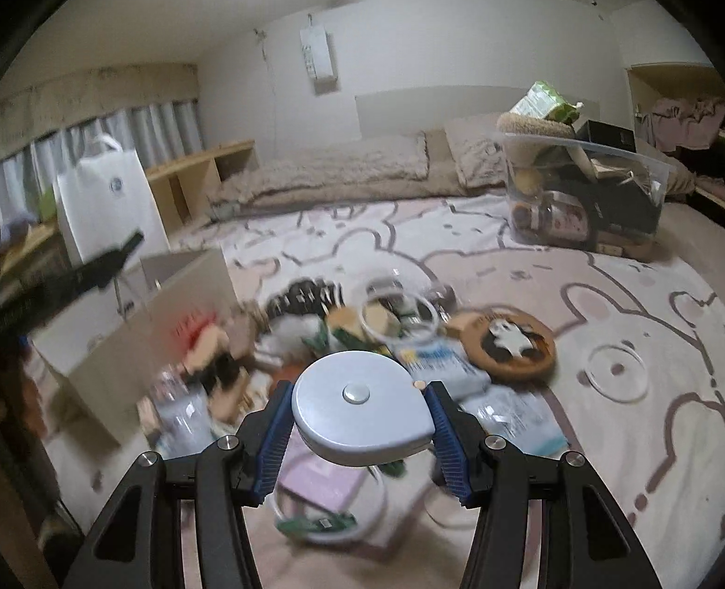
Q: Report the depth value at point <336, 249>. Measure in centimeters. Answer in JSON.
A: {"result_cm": 57.5}
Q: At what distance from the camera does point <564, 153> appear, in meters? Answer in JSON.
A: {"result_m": 0.356}
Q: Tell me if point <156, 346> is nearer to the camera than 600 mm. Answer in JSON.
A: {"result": true}
